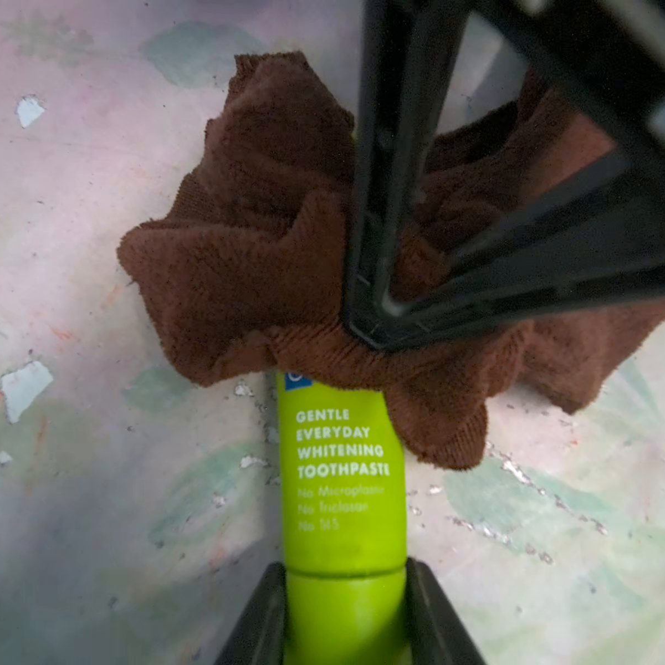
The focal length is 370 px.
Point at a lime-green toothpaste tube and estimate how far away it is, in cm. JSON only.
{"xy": [341, 449], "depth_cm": 8.5}
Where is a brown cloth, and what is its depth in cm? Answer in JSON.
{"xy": [234, 266], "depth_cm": 8.0}
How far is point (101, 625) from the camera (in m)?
0.094
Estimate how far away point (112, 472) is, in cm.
10.2
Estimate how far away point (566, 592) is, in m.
0.101
